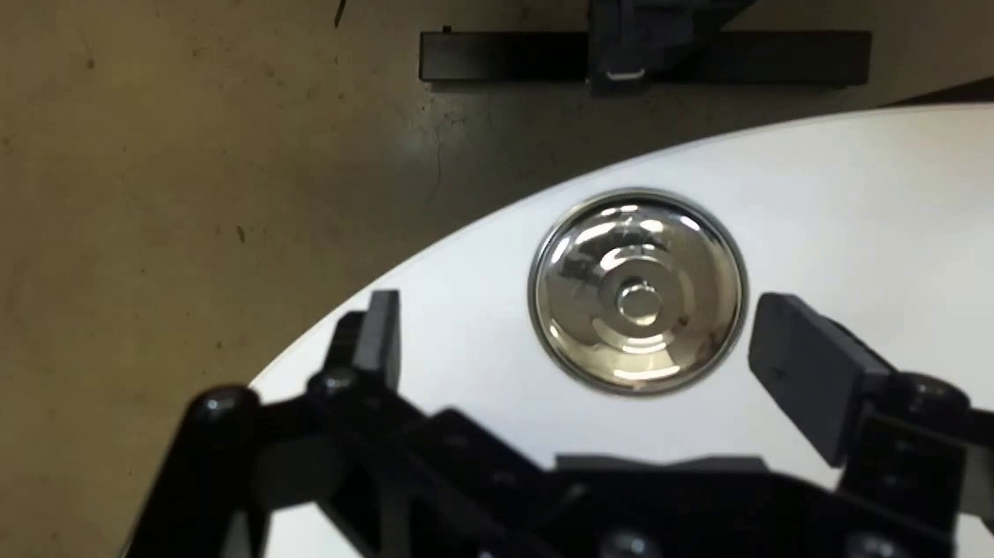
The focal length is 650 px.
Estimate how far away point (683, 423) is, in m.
0.29
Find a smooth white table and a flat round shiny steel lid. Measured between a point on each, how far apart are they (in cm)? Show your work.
Smooth white table: pixel (876, 214), depth ≈ 26.8 cm
Flat round shiny steel lid: pixel (594, 320), depth ≈ 28.5 cm
Offset in the image plane ≈ 12.2 cm
Depth offset = 28.5 − 26.8 = 1.7 cm
Total distance = √(offset in the image plane² + depth offset²) = √(12.2² + 1.7²) = 12.3 cm
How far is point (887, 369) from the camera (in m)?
0.13
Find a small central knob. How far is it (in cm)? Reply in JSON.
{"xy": [639, 303], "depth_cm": 27.9}
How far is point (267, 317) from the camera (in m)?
1.13
